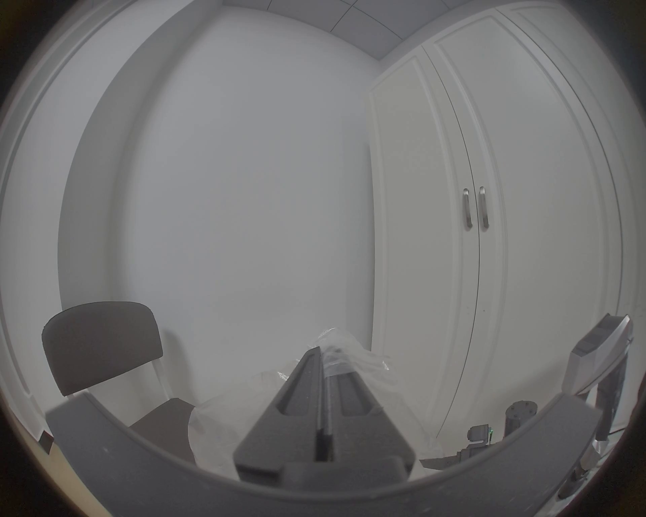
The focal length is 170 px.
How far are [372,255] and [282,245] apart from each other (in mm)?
526

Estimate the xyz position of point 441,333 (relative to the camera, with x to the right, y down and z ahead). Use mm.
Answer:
(365, 227, 442)

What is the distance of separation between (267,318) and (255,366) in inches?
9.24

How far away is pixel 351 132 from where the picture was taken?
0.94m

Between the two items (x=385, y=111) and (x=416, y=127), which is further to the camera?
(x=385, y=111)

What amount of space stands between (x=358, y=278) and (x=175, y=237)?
87.7 centimetres

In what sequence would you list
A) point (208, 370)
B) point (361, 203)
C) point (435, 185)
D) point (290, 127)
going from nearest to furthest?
point (435, 185)
point (208, 370)
point (290, 127)
point (361, 203)

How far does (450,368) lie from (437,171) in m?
0.61

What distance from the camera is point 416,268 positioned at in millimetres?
535

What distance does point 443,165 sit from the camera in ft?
1.37

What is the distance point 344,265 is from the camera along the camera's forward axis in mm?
898

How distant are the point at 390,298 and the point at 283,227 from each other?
0.53 m

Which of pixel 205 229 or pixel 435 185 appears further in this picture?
pixel 205 229

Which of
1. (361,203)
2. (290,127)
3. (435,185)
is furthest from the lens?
(361,203)

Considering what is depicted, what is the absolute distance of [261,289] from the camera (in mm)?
693

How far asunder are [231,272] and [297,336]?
412 millimetres

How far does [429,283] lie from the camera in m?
0.49

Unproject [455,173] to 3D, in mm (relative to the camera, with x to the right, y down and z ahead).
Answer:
(382, -244, 392)

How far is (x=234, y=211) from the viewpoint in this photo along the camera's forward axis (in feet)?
2.09

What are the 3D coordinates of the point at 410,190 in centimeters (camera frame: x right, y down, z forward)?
(30.5, -23.5, 53.5)

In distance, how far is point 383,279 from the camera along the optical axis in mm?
663

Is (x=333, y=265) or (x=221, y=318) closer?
(x=221, y=318)

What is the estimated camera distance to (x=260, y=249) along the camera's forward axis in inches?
27.26
